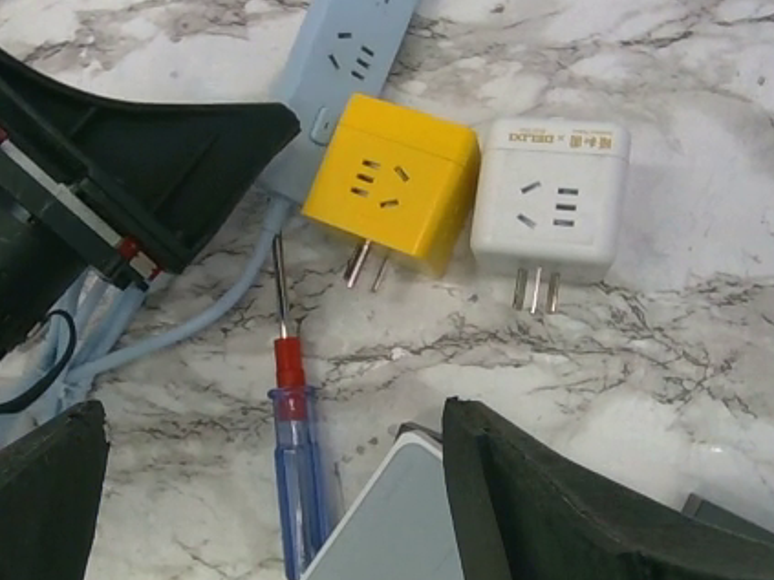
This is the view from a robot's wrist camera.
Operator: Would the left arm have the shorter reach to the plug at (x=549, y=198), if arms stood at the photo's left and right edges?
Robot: no
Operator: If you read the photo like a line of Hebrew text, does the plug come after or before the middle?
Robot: before
